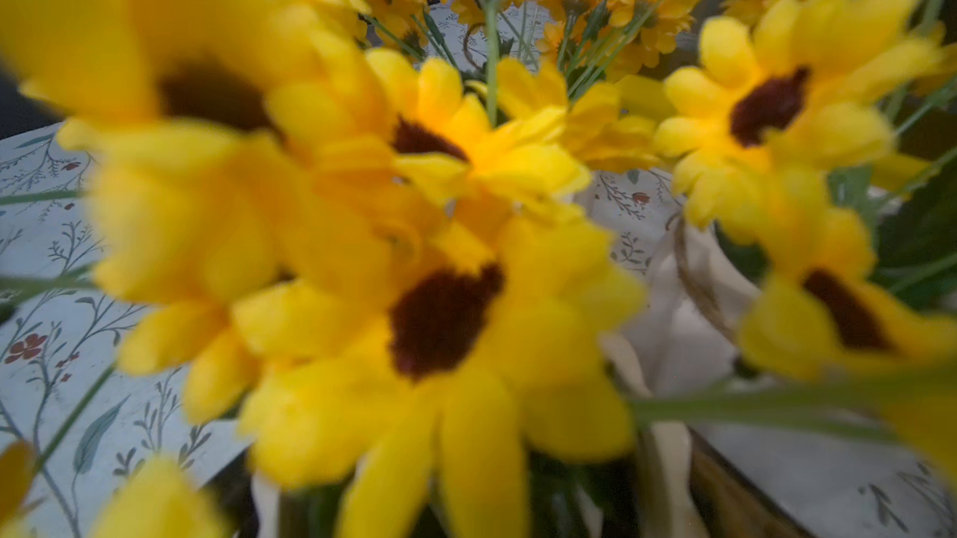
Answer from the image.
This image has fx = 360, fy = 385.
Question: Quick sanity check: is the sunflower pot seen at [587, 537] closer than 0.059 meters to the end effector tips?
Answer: Yes

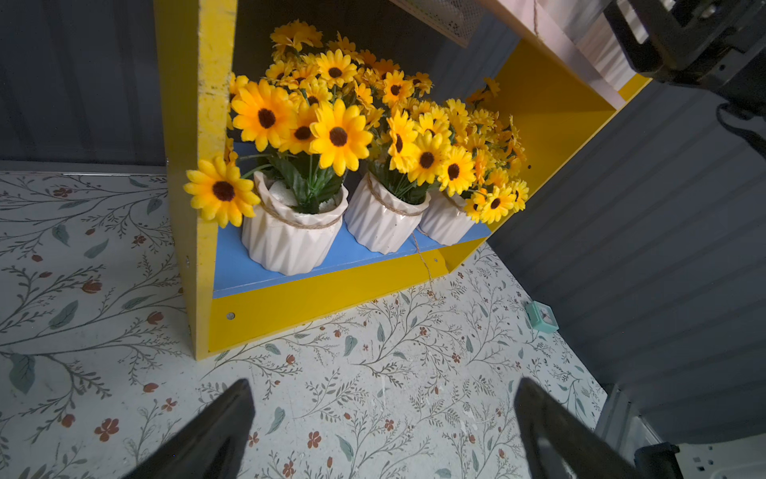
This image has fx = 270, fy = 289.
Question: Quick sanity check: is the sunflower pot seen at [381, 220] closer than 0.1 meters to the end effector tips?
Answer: No

